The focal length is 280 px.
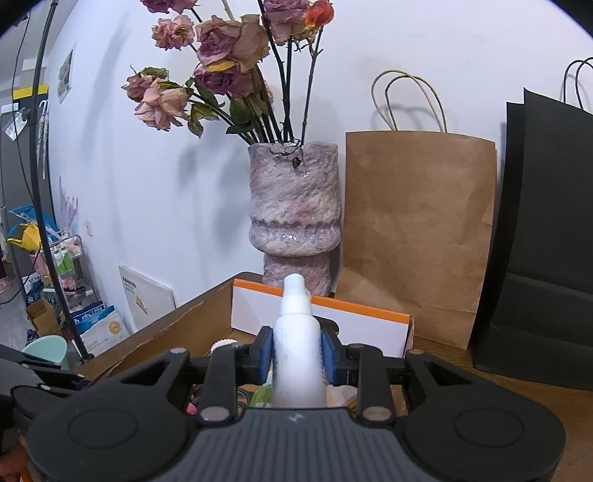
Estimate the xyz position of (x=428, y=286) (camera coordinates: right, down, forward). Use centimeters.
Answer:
(16.2, 2.3, 31.5)

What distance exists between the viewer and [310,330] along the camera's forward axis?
12.5 cm

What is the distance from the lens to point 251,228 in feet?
1.261

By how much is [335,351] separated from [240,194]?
0.477m

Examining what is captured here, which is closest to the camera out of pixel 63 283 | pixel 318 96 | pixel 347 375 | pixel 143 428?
pixel 143 428

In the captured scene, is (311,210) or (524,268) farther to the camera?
(311,210)

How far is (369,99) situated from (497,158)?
201mm

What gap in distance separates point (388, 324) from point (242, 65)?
0.310 metres

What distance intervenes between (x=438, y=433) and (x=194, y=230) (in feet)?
2.199

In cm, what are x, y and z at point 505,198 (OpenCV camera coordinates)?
(24.6, -8.3, 25.2)

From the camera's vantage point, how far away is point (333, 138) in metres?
0.388

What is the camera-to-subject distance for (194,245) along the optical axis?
656 millimetres

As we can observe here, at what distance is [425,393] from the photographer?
0.200ft

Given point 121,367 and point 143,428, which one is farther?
point 121,367

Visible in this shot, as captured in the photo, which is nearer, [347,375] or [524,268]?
[347,375]

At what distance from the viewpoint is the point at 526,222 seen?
8.03 inches

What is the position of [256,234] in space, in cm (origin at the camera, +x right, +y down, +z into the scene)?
(-5.7, -4.5, 37.0)

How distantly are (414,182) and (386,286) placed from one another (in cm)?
14.0

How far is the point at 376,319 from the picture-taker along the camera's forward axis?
0.276m

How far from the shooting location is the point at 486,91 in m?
0.248

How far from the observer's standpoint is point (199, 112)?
316 mm

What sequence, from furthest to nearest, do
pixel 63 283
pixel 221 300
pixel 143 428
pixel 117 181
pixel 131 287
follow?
1. pixel 63 283
2. pixel 131 287
3. pixel 117 181
4. pixel 221 300
5. pixel 143 428

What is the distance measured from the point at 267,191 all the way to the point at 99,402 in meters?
0.313
